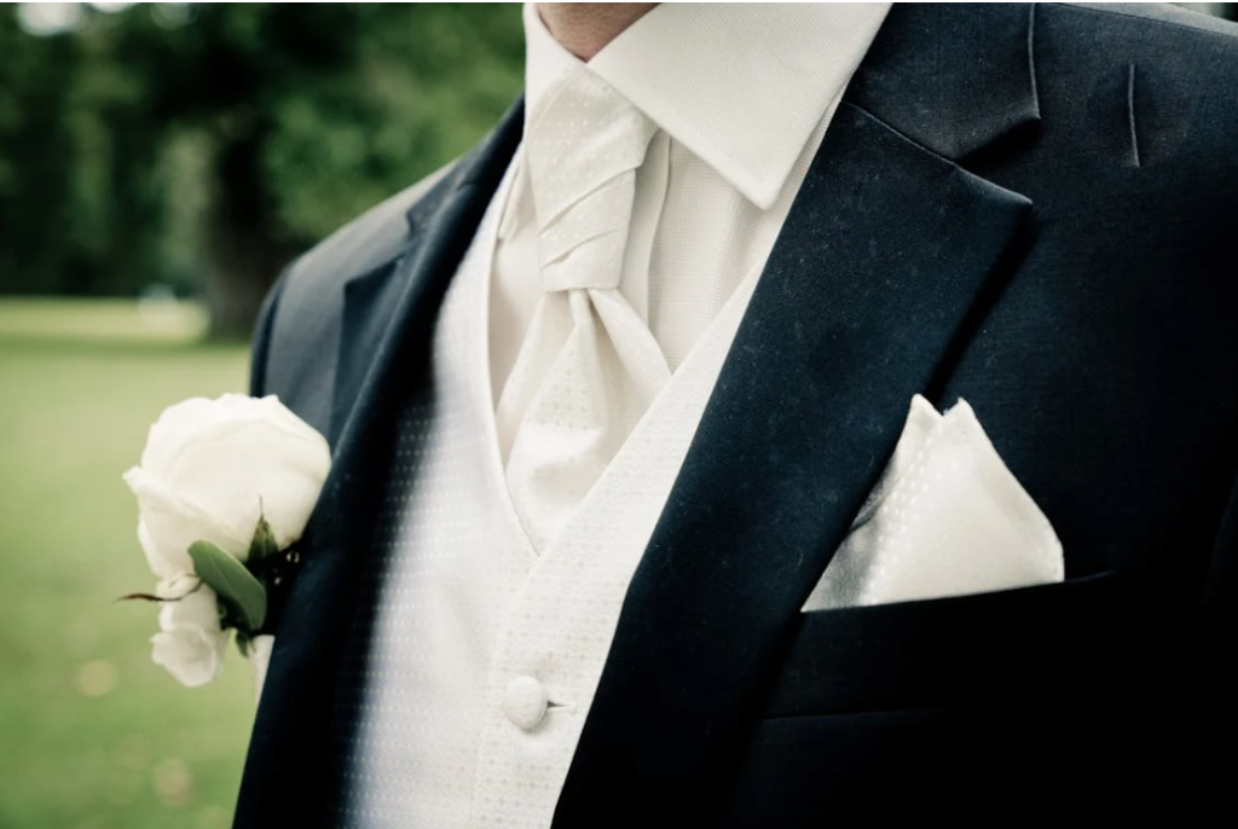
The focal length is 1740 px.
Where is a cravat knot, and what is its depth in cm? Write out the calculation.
Location: (583, 179)
Edges: (578, 287), (588, 70)
Apparent size = sqrt((588 - 578)^2 + (287 - 70)^2) = 217 px
Actual size: about 8.0 cm
Distance = focal length * actual size / apparent size = 1740 * 8.0 / 217 = 64.1 cm
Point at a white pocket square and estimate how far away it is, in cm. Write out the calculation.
Location: (942, 521)
Edges: (804, 606), (1017, 481)
Apparent size = sqrt((1017 - 804)^2 + (606 - 481)^2) = 247 px
Actual size: about 7.6 cm
Distance = focal length * actual size / apparent size = 1740 * 7.6 / 247 = 53.5 cm
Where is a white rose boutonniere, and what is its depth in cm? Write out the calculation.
Location: (223, 523)
Edges: (194, 684), (246, 398)
Apparent size = sqrt((246 - 194)^2 + (684 - 398)^2) = 291 px
Actual size: about 11.0 cm
Distance = focal length * actual size / apparent size = 1740 * 11.0 / 291 = 65.8 cm
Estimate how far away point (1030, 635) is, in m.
0.530
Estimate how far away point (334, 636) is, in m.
0.658
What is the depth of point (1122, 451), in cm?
54.2
